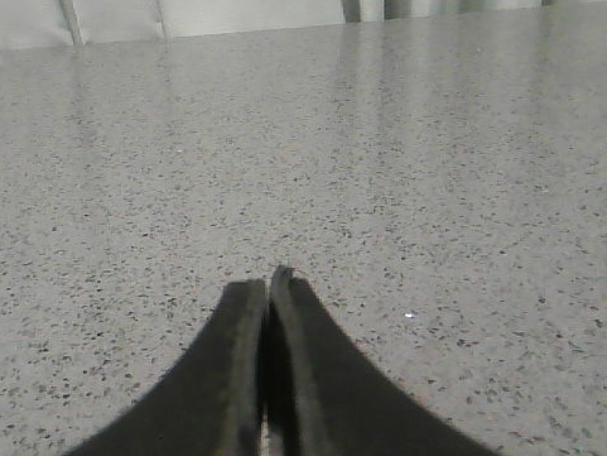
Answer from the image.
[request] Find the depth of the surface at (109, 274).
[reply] about 10.5 inches
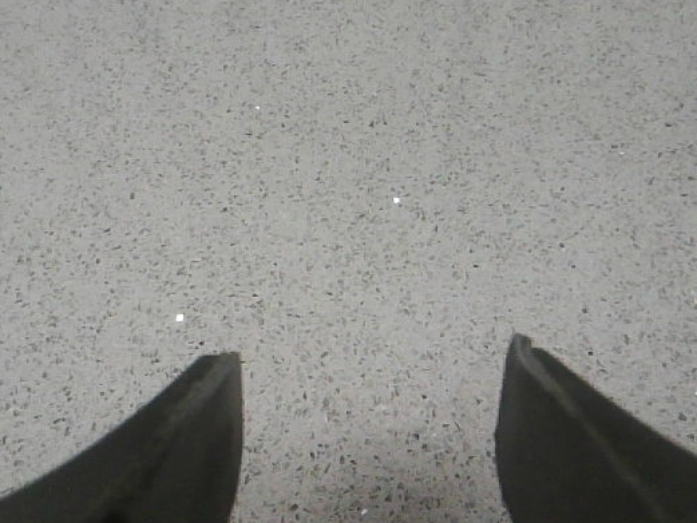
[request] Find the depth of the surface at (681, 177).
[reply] about 12.3 inches
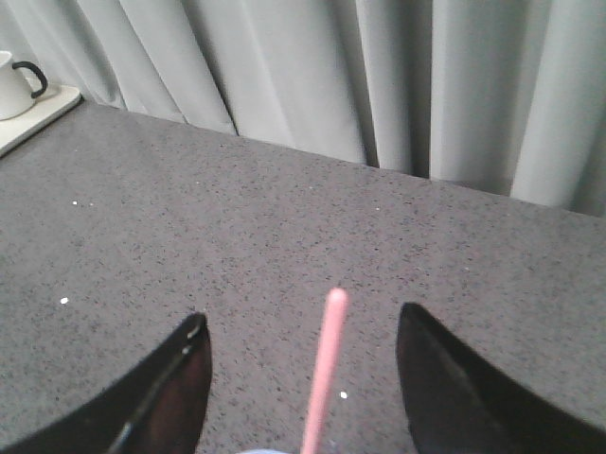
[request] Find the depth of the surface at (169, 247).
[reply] about 20.1 inches
